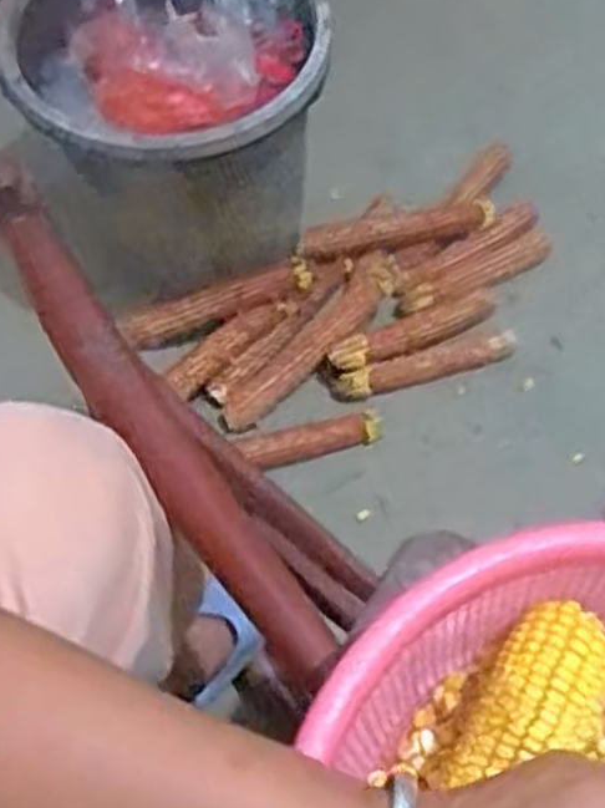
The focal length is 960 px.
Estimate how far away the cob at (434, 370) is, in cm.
99.3
